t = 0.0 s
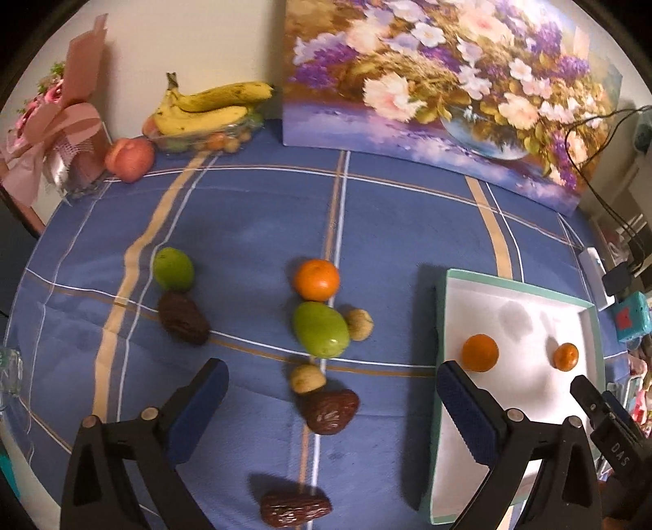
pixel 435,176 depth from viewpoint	0.320 metres
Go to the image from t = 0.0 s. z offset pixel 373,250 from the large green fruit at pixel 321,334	0.069 metres
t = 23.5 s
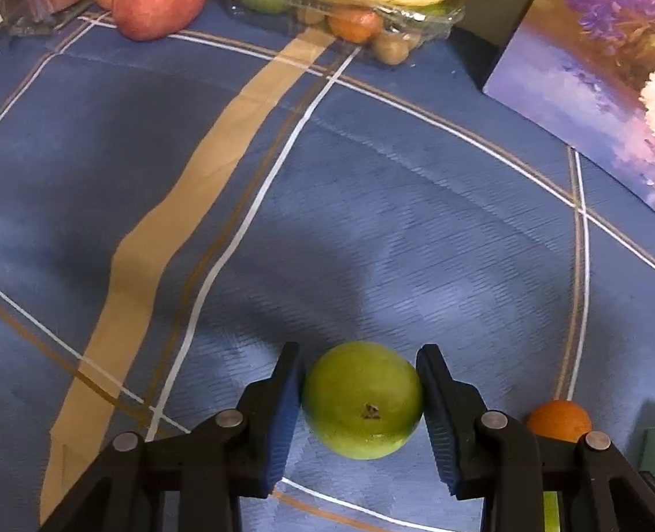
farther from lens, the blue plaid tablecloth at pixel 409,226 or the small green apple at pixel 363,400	The blue plaid tablecloth
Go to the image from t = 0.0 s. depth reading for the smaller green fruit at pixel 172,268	0.190 metres
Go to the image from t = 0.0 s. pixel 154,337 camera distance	0.196 metres
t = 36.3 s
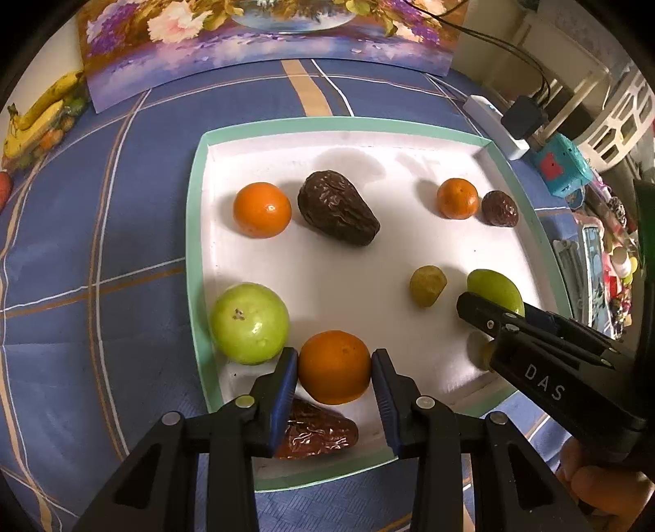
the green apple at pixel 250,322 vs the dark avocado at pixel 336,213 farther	The dark avocado
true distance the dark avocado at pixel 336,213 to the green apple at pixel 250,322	0.081 metres
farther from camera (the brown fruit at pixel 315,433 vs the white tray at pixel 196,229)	The white tray
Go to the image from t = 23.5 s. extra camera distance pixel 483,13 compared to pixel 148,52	0.051 metres
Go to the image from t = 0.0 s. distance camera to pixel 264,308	0.220 metres
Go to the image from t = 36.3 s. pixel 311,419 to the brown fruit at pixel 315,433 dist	0.007 metres
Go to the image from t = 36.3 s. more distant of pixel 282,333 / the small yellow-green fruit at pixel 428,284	The small yellow-green fruit at pixel 428,284
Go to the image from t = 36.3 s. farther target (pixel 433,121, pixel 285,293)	Pixel 433,121
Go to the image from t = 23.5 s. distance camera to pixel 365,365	0.086 metres
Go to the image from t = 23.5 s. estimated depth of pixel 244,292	0.154 metres
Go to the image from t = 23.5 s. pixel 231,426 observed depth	0.070 metres
